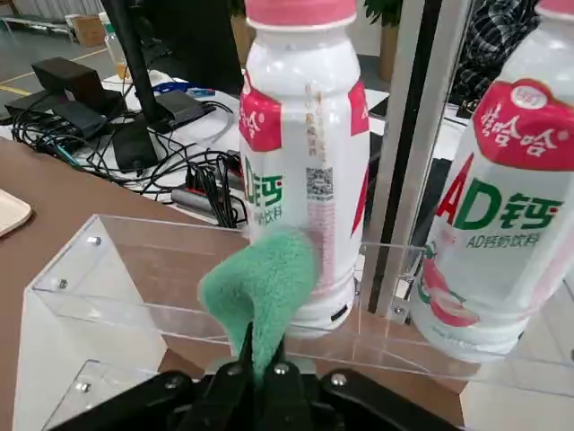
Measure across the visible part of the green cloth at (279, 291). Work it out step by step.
Actual span ≈ 5.2 cm
Edge pixels: (226, 332), (317, 263)
Span in the image = √((317 − 226)² + (332 − 263)²) = 114 px
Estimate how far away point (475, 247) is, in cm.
15.8
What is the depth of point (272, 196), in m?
0.15
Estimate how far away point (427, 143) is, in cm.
26.9
